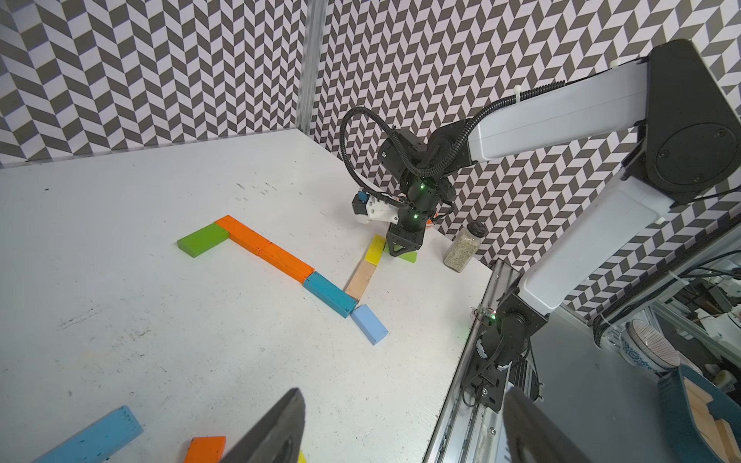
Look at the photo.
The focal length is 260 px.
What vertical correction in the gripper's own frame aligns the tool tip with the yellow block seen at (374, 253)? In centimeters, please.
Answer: In the gripper frame, the vertical correction needed to align with the yellow block seen at (374, 253) is 16.5 cm down.
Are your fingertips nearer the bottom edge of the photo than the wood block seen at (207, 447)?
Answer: No.
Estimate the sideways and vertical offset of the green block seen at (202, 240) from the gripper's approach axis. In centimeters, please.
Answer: To center the green block seen at (202, 240) on the tool axis, the gripper moves 29.7 cm to the left and 8.5 cm down.
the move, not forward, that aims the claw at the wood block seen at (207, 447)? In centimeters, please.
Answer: You'd go 18.2 cm to the left and 18.9 cm down.
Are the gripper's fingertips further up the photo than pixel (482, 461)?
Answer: Yes.
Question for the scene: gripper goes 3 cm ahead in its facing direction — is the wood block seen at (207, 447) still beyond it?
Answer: Yes.
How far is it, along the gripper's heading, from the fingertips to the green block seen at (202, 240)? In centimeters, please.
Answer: Around 30.2 cm to go.
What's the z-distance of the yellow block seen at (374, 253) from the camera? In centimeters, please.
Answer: It's roughly 53.7 cm from the lens.
